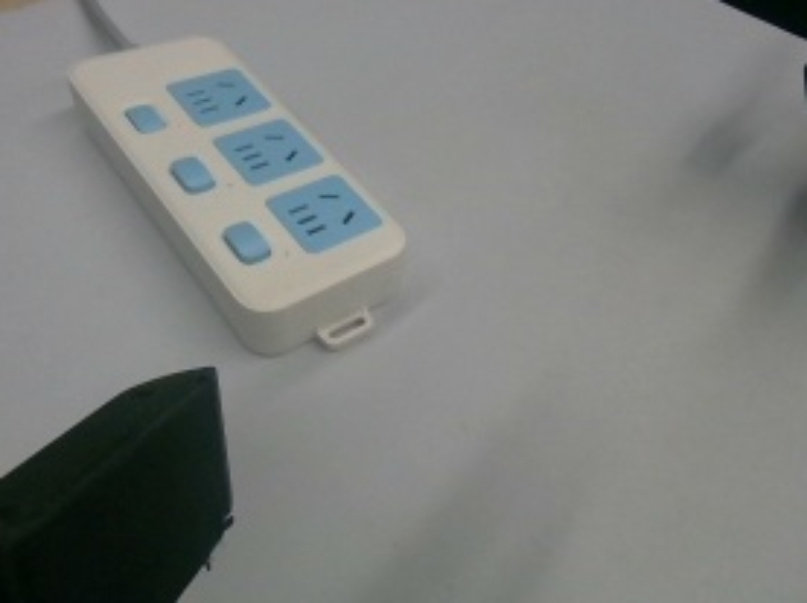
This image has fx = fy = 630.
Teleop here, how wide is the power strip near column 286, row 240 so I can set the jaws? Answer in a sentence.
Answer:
It measures about 7.4 cm.
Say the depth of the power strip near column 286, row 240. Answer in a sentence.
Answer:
The power strip near column 286, row 240 sits about 23.6 cm away.
